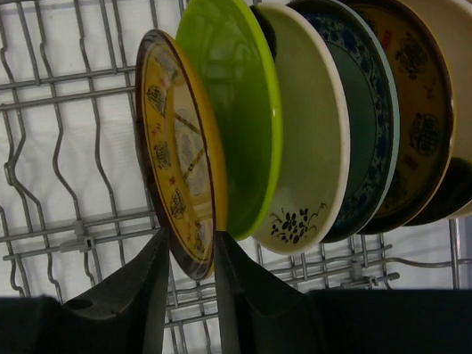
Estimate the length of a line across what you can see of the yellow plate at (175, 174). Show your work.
True span ≈ 13.7 cm
Edge pixels: (157, 29), (204, 277)
Span in the image = √((204 − 157)² + (277 − 29)²) = 252 px
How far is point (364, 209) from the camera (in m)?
0.18
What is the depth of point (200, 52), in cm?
20.3
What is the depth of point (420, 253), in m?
0.33
